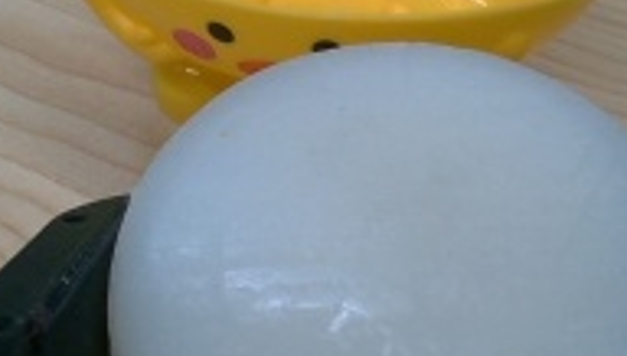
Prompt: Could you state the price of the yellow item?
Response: The price of the yellow item cannot be determined from the photo.

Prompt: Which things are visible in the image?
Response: A rounded whitish object, a yellow bowl-like item with a face, a dark object at the left edge and a light wood-grain surface are visible.

Prompt: Distance of point (429,295) from the lens? Answer in a sentence.
Response: Point (429,295) sits 2.6 inches from the camera.

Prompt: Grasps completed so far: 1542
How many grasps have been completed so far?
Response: A total of 1542 grasps have been completed so far.

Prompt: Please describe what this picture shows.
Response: The picture shows a close view of a large, rounded, glossy whitish object in front of a yellow bowl-like item with a face on it, above a light wood-grain surface, with a dark object at the left edge.

Prompt: For this image, is the camera closer to point (543,40) or not, when compared with the glossy white ball at (413,321)? True or false?
Response: false

